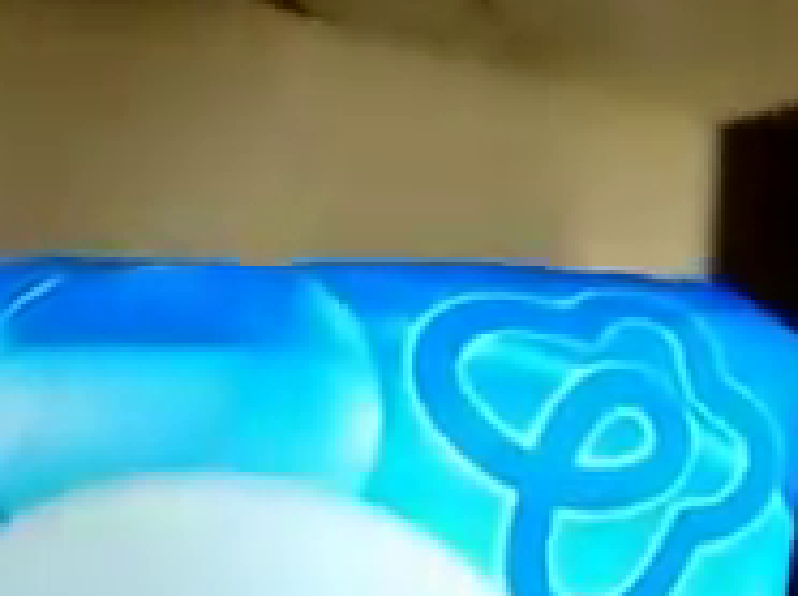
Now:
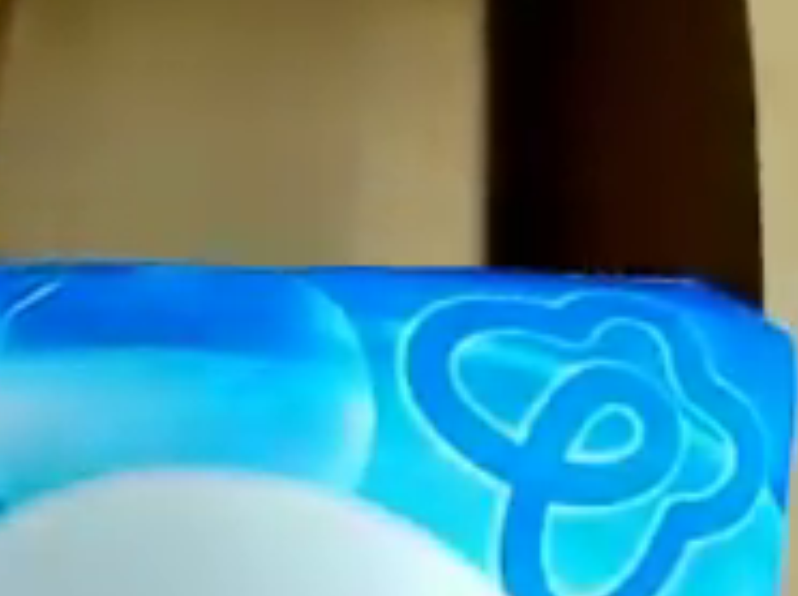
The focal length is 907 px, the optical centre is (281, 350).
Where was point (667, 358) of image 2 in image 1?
moved
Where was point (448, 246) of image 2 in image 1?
hidden
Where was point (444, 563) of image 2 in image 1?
moved
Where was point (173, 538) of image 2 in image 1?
moved
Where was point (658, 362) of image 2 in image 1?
moved
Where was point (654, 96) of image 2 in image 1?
out of view
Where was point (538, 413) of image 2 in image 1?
moved
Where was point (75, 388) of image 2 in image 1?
moved
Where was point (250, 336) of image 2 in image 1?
moved
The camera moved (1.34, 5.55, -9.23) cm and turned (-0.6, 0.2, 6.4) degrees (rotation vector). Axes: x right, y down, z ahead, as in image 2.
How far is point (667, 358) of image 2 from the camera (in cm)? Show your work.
In image 1: it moved, so can't triangulate
Depth ≈ 7.6 cm
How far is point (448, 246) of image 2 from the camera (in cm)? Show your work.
In image 1: hidden, so can't triangulate
Depth ≈ 22.5 cm
